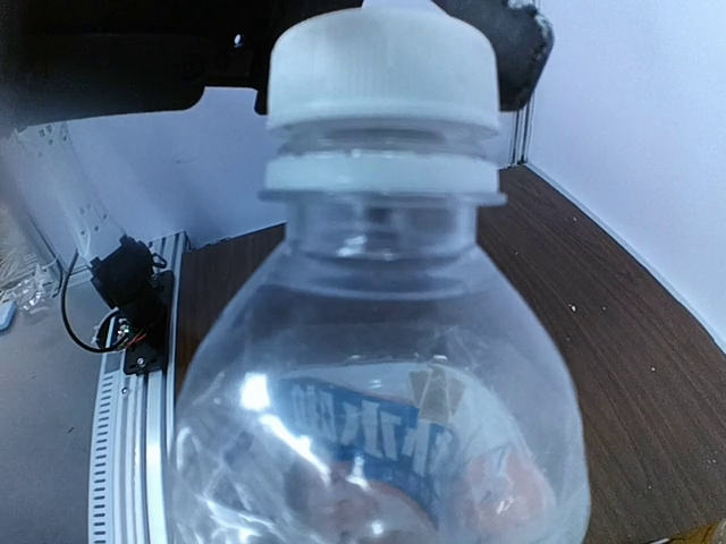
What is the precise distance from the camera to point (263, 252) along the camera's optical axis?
2.014 ft

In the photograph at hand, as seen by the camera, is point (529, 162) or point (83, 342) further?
point (529, 162)

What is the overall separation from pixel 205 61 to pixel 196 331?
482mm

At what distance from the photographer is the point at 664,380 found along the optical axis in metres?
0.36

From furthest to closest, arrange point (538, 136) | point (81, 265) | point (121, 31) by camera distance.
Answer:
1. point (538, 136)
2. point (81, 265)
3. point (121, 31)

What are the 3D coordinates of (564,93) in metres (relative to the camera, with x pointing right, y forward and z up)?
(0.363, 0.599, 0.326)

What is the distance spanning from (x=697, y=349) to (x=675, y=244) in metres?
0.17

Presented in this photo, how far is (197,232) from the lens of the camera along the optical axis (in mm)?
691

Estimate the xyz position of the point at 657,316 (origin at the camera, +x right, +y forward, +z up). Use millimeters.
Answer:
(403, 429, -66)

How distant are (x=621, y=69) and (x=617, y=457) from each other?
545 millimetres

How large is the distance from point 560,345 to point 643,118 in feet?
1.22

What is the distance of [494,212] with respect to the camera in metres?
0.63

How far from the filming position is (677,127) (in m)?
0.39

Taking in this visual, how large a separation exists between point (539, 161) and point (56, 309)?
3.302 feet

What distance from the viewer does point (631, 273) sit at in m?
0.49

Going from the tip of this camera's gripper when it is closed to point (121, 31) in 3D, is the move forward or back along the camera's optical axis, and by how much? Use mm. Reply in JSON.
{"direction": "back", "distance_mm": 27}

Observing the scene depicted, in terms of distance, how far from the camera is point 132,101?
0.244ft

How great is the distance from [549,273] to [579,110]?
0.32 m

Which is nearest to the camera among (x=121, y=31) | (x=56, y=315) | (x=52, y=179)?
(x=121, y=31)

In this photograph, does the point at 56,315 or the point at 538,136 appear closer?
the point at 56,315

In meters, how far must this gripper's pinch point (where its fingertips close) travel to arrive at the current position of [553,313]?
0.44

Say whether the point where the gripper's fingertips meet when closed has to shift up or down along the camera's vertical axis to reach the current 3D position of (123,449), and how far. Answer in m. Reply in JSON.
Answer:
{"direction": "down", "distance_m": 0.162}

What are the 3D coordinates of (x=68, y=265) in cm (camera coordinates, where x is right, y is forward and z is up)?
(-60.2, 61.0, 0.7)

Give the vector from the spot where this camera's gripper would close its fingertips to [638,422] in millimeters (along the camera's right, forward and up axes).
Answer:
(299, 240, -116)

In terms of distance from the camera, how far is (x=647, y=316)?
433mm

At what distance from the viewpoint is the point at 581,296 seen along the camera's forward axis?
47.6 cm
